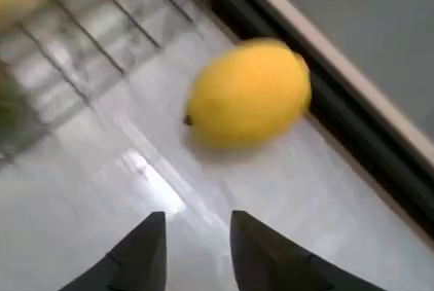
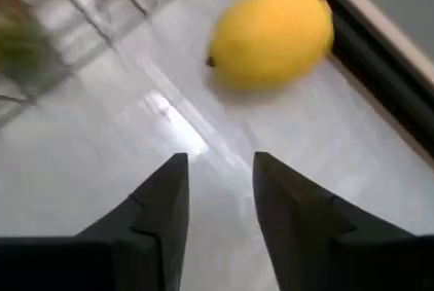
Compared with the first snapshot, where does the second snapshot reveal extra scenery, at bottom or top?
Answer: Bottom
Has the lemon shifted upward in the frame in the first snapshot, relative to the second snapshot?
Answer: No
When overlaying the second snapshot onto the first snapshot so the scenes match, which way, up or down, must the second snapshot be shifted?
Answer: Down
